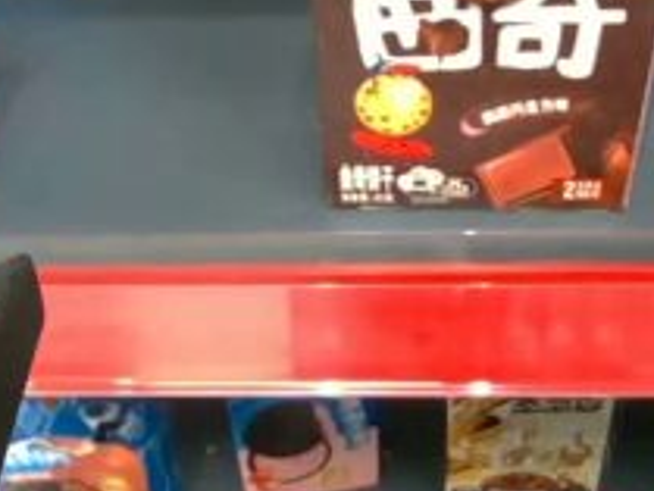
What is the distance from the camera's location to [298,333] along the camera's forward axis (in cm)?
30.0

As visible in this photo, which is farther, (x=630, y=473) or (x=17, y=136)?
(x=630, y=473)

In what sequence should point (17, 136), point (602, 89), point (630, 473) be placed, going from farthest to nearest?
point (630, 473), point (17, 136), point (602, 89)

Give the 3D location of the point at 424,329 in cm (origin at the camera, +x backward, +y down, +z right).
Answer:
(-29.7, 2.5, 2.9)

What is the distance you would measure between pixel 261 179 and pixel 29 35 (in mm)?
128

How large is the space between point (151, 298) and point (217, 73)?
10.5 cm

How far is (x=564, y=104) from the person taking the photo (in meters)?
0.282

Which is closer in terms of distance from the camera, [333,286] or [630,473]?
[333,286]

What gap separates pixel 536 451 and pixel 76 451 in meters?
0.284

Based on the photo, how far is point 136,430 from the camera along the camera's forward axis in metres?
0.608

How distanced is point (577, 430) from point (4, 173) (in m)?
0.410

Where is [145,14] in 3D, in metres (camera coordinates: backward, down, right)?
(-0.401, -0.087, -0.069)

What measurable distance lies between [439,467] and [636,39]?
47.2 cm

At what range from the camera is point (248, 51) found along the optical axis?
378 mm

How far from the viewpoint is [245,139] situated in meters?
0.339

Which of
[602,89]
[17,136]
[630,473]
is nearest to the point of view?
[602,89]

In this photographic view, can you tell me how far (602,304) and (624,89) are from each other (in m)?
0.061

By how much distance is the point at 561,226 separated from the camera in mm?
299

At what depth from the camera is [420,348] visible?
0.301 metres

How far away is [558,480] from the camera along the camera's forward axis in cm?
64.6

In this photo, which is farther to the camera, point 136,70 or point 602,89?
point 136,70

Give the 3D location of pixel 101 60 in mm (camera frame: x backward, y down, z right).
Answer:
(-377, -66, -81)

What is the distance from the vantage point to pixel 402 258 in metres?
0.294
